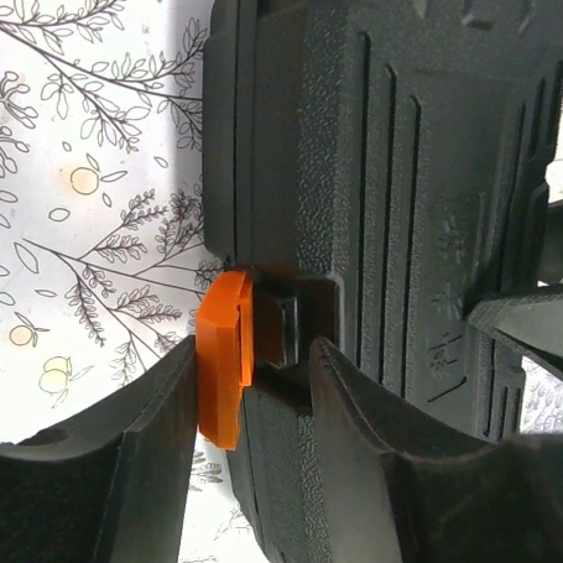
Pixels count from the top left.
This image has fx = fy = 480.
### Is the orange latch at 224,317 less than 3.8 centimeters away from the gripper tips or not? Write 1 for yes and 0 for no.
1

